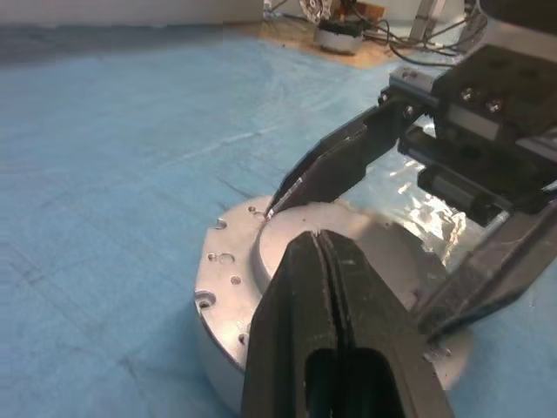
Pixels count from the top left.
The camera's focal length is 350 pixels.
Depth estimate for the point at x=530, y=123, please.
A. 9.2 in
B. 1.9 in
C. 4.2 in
C
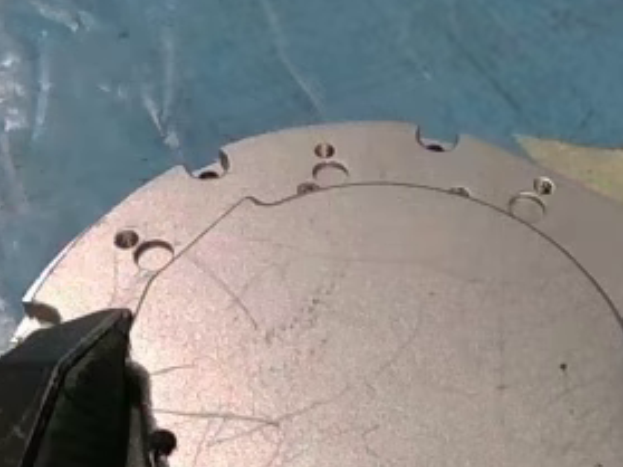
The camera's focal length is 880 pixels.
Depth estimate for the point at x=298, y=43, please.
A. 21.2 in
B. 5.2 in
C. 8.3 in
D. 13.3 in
C
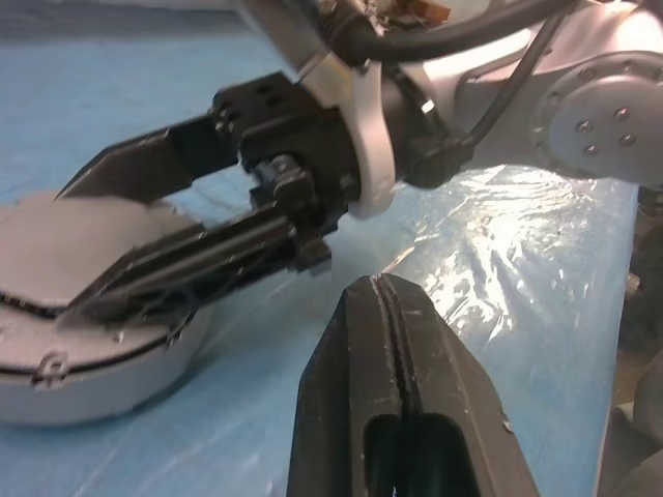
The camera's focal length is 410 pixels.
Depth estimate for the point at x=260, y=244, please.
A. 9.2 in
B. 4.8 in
B
